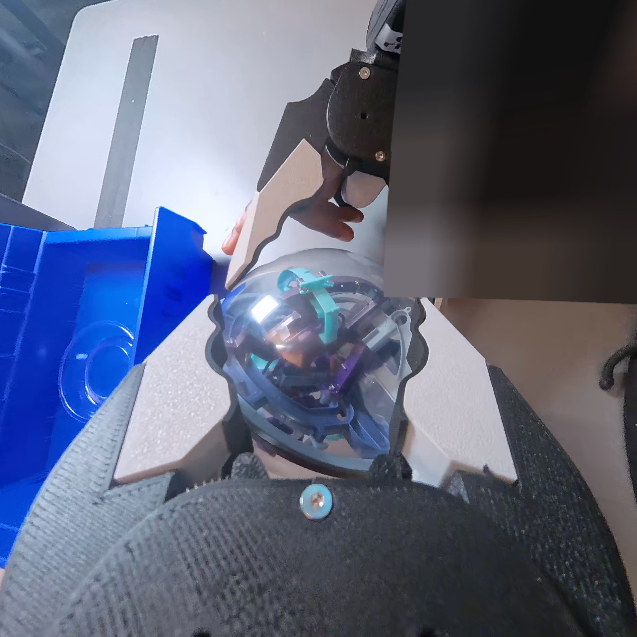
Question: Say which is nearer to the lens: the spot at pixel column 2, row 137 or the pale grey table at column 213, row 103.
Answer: The pale grey table at column 213, row 103 is closest.

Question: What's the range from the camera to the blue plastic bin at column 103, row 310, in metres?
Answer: Estimated at 0.340m.

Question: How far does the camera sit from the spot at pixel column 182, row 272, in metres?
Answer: Roughly 0.262m from the viewpoint.

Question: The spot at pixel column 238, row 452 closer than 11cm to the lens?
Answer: Yes.

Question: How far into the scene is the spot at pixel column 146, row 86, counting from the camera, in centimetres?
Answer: Depth: 39.8cm.

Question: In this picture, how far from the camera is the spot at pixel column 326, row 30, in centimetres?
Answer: Depth: 34.8cm.

